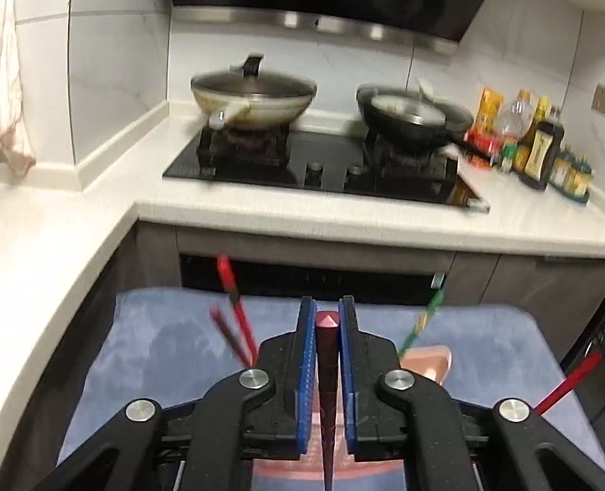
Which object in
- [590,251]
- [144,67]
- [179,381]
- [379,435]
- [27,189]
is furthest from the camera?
[144,67]

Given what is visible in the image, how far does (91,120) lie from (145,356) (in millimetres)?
526

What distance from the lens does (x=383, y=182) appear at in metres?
0.857

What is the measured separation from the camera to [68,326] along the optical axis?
0.446 m

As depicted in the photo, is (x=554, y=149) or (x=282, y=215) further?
(x=554, y=149)

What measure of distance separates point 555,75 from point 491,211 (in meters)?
0.767

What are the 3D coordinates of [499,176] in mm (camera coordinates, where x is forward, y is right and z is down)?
(1029, 617, -206)

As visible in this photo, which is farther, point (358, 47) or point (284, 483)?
point (358, 47)

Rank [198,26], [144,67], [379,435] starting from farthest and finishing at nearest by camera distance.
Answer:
1. [198,26]
2. [144,67]
3. [379,435]

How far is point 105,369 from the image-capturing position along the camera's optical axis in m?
0.422

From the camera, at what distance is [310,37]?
1017 millimetres

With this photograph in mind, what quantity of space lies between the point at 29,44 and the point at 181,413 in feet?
2.535

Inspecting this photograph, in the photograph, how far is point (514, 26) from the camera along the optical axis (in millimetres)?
955

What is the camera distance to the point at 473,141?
3.413ft

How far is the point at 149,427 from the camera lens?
0.066 meters

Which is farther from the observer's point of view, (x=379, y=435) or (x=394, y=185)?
(x=394, y=185)

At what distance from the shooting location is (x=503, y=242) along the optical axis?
732 mm

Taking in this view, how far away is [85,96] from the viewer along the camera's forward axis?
624mm

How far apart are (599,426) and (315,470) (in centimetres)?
119.7

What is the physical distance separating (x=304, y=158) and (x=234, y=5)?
0.511 metres

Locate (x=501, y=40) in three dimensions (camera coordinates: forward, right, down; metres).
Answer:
(0.987, 0.673, -0.688)

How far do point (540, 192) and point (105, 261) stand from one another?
116.1 centimetres

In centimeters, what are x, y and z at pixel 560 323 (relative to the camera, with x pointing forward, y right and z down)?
(92.7, 78.7, 26.2)
